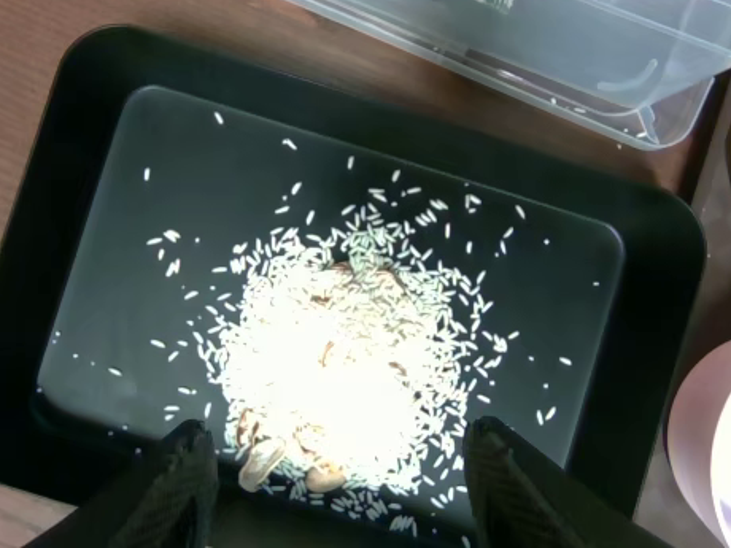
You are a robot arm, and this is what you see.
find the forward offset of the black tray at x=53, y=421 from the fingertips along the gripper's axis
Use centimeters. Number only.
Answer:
10.8
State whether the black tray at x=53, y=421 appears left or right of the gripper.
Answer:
left
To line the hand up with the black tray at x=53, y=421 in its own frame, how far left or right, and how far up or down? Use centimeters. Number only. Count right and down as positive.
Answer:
(-12.8, 9.7)
